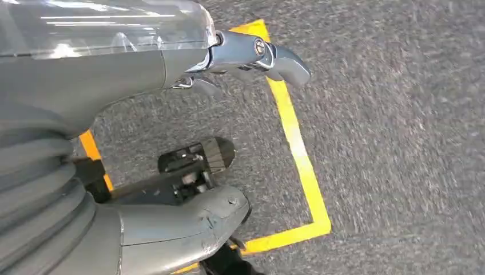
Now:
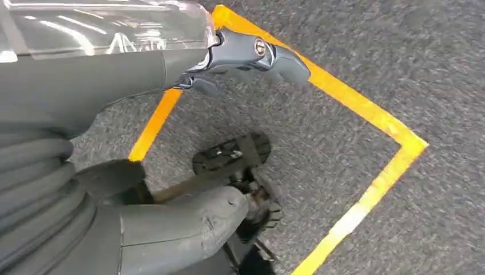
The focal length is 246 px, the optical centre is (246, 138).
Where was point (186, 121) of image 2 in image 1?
[149, 125]
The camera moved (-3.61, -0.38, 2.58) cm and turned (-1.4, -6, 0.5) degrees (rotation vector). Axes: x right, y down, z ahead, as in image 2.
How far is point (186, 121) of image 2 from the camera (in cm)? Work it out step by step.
Same point in image 1: (149, 125)
Lens distortion: small
With the camera's turn undone = (149, 125) rotated by (1.4, 6, -0.5) degrees = (177, 120)
Parallax in x = 177 - 186 = -9 px, too small to triangulate
Estimated depth ~ 75.6 cm
